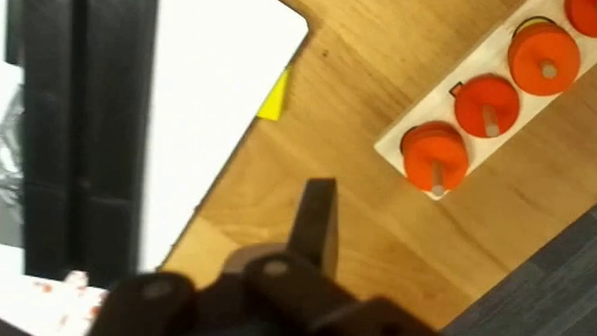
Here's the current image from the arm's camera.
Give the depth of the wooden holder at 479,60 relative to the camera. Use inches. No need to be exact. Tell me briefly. 14 inches or so.
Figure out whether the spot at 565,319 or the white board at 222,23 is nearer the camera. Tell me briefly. Pretty sure it's the white board at 222,23.
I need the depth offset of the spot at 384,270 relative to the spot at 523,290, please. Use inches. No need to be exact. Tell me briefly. About -41 inches.
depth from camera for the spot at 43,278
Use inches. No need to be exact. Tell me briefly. The spot at 43,278 sits about 17 inches away.
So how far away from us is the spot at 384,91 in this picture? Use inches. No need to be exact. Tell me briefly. Around 15 inches.
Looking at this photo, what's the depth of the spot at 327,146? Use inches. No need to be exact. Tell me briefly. It's roughly 16 inches from the lens.
